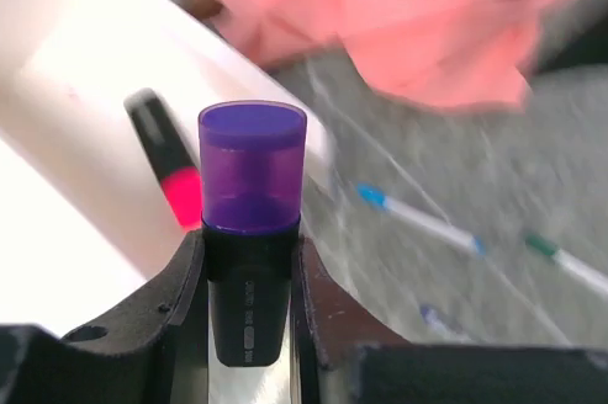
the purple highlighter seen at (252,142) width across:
2.6 cm
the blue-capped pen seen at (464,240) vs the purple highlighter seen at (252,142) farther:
the blue-capped pen
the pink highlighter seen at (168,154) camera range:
32.4 cm
